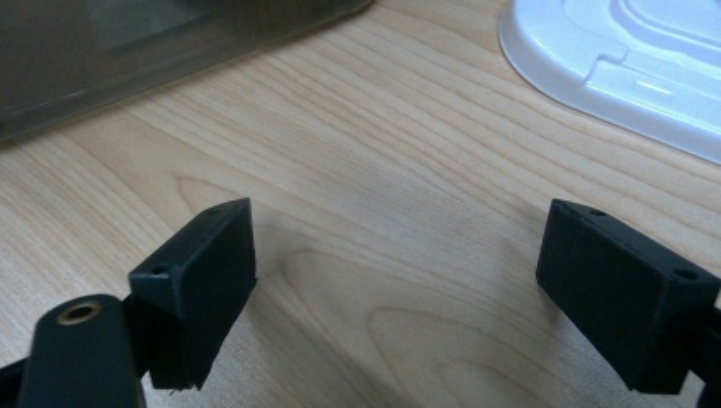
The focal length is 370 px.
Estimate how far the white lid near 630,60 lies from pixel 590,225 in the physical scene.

~87 millimeters

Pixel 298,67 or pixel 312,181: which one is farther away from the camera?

Pixel 298,67

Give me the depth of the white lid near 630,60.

~126 millimeters

